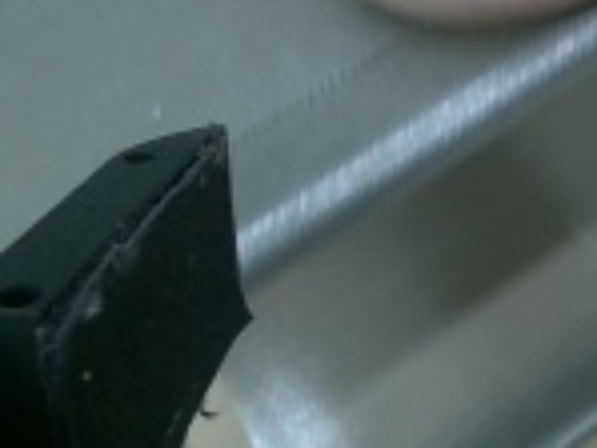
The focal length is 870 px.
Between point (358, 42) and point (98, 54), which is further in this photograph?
point (98, 54)

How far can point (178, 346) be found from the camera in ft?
0.29

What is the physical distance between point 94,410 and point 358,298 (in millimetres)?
276

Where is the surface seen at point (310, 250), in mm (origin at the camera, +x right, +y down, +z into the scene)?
(3, 4, 147)

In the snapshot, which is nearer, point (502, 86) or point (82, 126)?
point (502, 86)

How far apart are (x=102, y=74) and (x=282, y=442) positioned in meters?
0.19

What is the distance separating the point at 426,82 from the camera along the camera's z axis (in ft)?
0.49

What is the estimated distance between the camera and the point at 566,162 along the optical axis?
342 millimetres

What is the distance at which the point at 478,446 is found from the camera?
302mm

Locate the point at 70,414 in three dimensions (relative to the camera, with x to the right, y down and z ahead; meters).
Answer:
(-0.016, 0.014, 0.072)

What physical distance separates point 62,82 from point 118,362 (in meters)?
0.12

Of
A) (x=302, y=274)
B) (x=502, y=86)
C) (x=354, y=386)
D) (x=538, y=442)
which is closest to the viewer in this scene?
(x=502, y=86)

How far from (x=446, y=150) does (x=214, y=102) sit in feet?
0.16

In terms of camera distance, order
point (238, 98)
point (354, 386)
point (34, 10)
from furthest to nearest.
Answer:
point (354, 386), point (34, 10), point (238, 98)

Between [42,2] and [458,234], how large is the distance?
0.19m

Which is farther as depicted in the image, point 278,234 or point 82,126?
point 82,126

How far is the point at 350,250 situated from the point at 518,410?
0.10 m

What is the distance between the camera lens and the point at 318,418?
331mm

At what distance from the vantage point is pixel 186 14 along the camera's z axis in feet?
0.60

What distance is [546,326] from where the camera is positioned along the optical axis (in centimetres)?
31.3

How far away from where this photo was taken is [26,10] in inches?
7.82

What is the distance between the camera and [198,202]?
0.09 meters

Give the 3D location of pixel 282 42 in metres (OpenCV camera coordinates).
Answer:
(-0.003, -0.035, 0.168)
